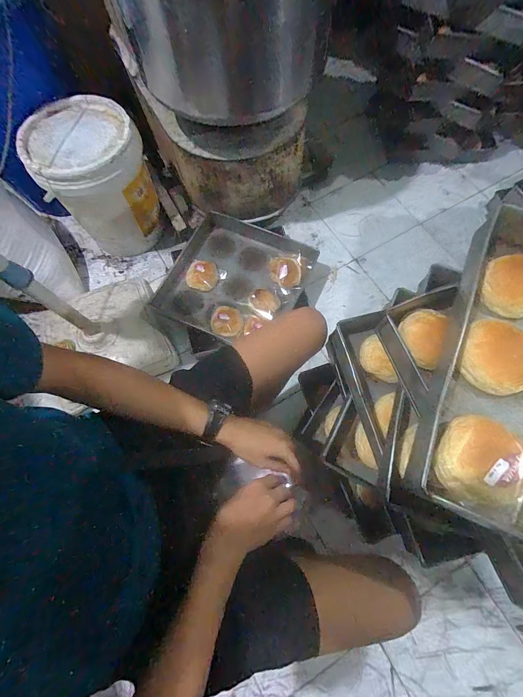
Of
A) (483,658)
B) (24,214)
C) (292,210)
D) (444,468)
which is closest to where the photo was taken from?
(444,468)

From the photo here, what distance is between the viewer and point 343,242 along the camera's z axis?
3.639 ft

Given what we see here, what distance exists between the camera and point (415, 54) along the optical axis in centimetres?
95.3

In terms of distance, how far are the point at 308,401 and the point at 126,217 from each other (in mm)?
737

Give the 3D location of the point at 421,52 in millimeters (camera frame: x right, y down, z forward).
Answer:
(491, -908, 942)

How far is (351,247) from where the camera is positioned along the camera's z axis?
1103 millimetres

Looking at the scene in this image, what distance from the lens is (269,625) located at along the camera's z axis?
1.353 ft

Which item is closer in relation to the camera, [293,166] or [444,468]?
[444,468]

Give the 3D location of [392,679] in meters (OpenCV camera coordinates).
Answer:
(0.304, 0.772, 0.716)

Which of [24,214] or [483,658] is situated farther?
[24,214]

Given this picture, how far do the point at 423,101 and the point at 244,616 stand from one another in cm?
145.2

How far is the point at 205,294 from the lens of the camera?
3.198ft

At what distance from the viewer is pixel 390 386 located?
57.9 cm

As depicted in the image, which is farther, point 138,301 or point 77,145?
point 138,301

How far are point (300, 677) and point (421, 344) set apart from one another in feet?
2.700

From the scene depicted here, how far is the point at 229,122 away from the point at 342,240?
1.798ft

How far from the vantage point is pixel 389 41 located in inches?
38.65

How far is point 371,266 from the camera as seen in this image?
109.7 cm

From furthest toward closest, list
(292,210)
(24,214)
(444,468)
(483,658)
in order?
(292,210) > (24,214) > (483,658) > (444,468)

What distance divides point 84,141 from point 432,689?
153.5cm

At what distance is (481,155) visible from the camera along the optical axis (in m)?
1.133

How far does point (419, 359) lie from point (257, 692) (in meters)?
0.846

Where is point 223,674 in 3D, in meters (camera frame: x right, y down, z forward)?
(-0.047, 0.403, 0.378)
